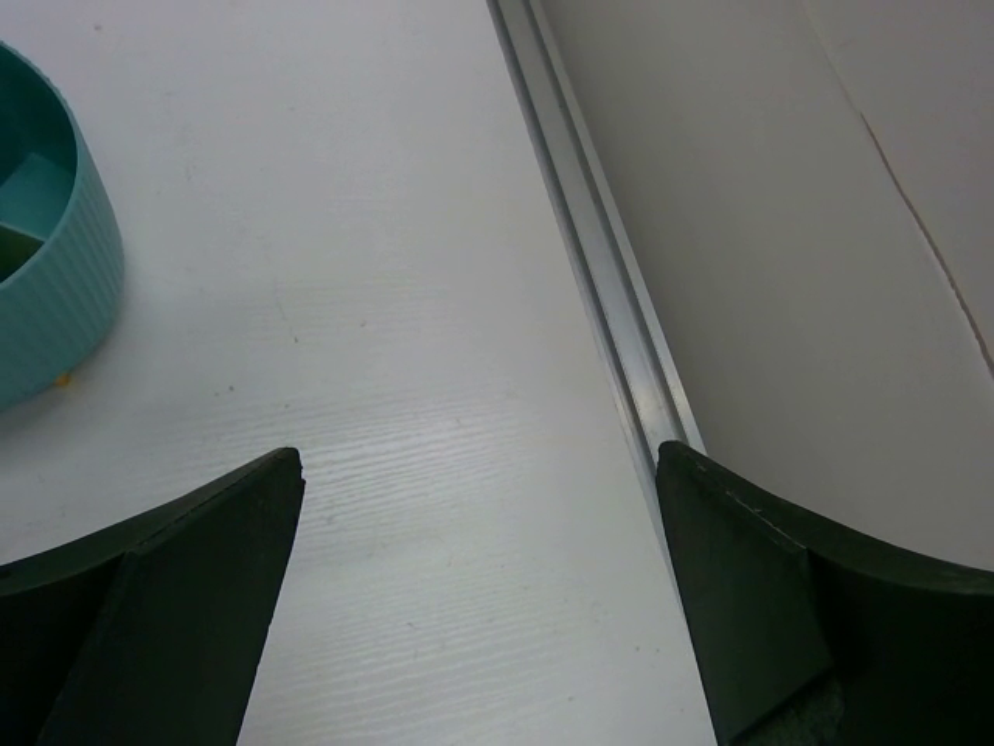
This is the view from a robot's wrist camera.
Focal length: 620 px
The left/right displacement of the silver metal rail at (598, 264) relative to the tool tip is 7.4 cm right.
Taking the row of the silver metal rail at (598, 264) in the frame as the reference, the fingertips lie below it.
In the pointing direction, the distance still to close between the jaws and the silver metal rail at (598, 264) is 24.8 cm.
